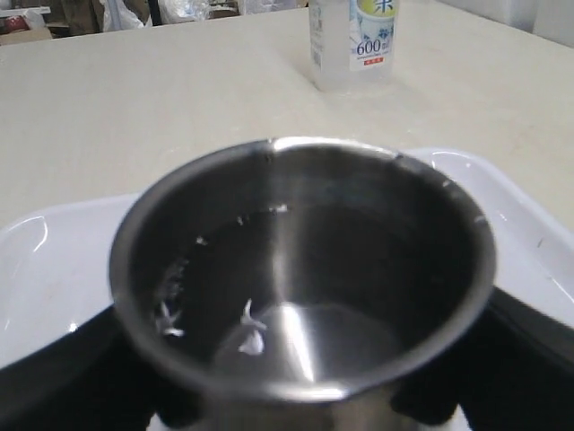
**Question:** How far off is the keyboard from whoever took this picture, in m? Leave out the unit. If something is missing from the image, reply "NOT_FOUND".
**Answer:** NOT_FOUND

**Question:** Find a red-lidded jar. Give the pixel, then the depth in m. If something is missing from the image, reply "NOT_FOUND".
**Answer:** NOT_FOUND

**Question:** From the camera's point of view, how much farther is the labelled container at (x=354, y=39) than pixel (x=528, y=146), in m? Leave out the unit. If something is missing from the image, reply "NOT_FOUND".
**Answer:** 0.057

